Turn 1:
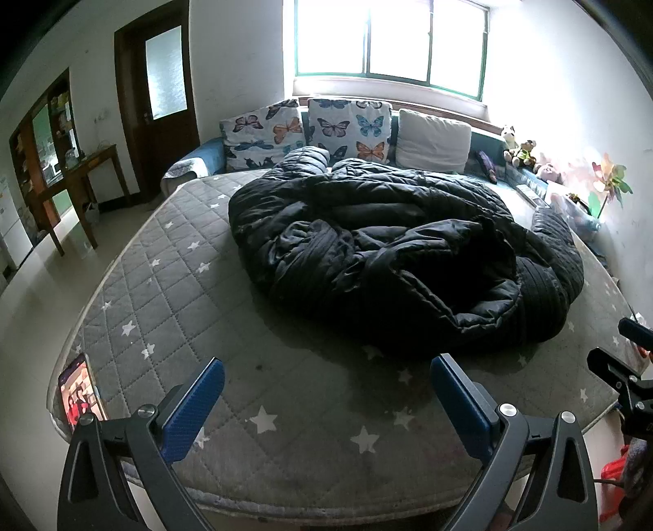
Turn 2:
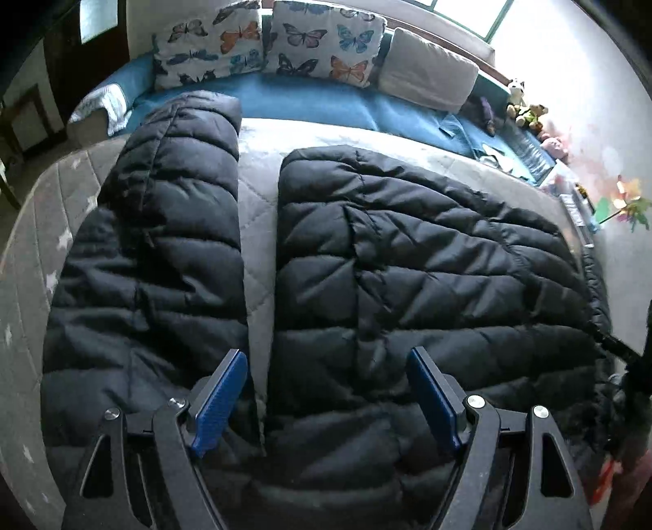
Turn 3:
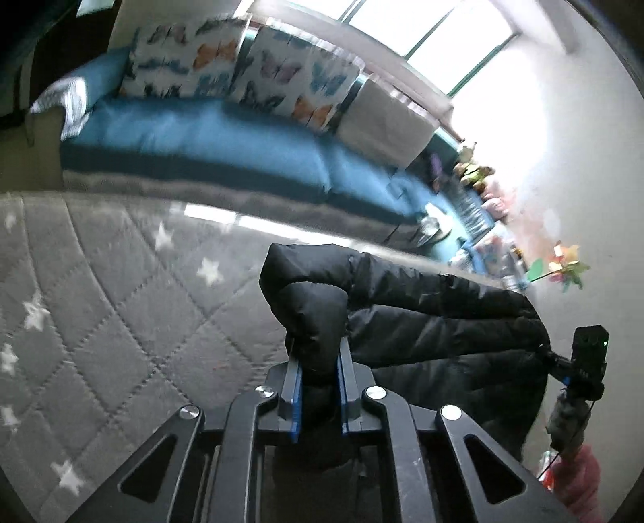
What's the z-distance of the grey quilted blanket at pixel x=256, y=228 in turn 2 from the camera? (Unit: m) Around 0.22 m.
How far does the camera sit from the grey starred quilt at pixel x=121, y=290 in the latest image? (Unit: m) Around 0.15 m.
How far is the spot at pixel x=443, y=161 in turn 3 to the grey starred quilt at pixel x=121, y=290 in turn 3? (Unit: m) Around 1.99 m.
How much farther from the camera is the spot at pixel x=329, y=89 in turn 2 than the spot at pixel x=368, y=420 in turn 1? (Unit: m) 0.79 m.
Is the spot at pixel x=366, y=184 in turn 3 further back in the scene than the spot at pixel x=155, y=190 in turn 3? Yes.
